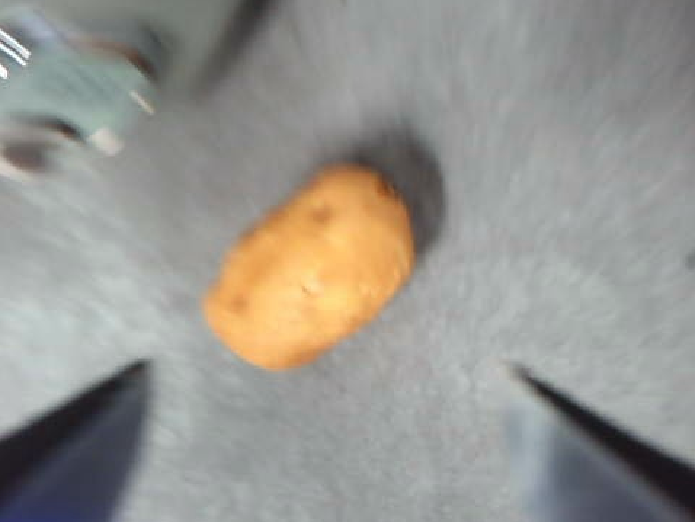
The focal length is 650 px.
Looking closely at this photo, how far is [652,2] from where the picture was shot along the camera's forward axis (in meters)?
0.212

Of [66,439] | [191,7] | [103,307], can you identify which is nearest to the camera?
[66,439]

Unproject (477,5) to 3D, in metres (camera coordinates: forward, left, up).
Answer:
(0.242, -0.048, 0.095)

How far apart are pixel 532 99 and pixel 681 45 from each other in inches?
1.91

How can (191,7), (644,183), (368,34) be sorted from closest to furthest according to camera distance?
(644,183), (191,7), (368,34)

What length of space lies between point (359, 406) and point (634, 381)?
11.7 cm

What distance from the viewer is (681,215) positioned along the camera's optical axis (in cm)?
21.7

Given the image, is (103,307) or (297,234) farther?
(103,307)

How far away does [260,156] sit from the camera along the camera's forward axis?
12.09 inches

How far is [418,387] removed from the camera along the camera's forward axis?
281mm

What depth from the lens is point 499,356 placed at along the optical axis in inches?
10.18

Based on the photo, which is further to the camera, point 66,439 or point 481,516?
point 481,516

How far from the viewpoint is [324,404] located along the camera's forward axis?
1.013 ft

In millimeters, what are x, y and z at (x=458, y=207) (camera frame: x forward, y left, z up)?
(259, -44, 21)

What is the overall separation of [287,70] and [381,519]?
20.8 centimetres

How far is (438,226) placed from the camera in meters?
0.265

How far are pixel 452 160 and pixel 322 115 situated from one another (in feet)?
0.213

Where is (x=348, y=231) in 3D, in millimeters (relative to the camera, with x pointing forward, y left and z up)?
(232, 0, 10)

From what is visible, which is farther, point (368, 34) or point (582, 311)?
point (368, 34)

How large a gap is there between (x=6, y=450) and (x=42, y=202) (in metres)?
0.349

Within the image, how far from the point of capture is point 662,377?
22.7 cm

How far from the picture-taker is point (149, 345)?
36.9 cm

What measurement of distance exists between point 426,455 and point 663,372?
0.103 meters
